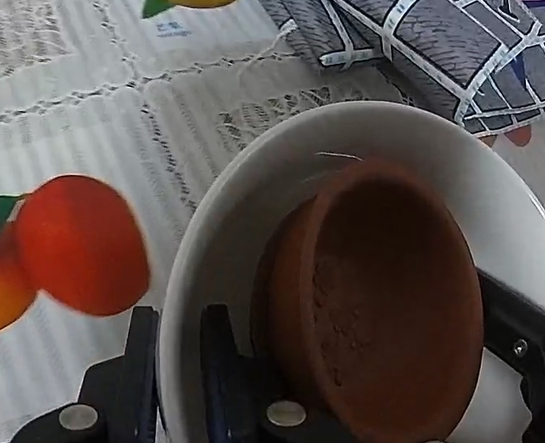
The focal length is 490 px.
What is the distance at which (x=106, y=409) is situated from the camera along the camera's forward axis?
0.259ft

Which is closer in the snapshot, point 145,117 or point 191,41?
point 145,117

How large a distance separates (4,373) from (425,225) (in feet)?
0.443

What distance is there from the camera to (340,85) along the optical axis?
0.742 ft

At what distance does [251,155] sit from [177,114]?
9.8cm

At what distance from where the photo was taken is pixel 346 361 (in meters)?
0.133

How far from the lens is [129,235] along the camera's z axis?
16.7 centimetres

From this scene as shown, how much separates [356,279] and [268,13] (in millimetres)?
155

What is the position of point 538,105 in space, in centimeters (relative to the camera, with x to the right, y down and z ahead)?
(16.6, -6.7, 26.6)

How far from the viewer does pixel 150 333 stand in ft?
0.327

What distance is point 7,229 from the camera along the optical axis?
0.151 meters

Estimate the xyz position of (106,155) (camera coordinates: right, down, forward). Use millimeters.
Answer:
(-61, -25, 175)

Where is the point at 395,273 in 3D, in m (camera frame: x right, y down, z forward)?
(0.036, 0.015, 0.140)

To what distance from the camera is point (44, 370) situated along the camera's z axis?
0.458 feet

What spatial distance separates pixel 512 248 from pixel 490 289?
0.050 feet

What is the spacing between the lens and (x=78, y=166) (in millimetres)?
169

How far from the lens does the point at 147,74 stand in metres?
0.195

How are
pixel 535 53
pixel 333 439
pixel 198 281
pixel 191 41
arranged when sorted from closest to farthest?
pixel 333 439
pixel 198 281
pixel 191 41
pixel 535 53

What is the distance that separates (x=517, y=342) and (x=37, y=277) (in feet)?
0.499

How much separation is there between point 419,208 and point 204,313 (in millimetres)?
66

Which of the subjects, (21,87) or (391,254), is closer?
(391,254)

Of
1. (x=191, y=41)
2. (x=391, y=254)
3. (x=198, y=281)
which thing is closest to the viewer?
(x=198, y=281)

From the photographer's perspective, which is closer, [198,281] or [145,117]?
[198,281]
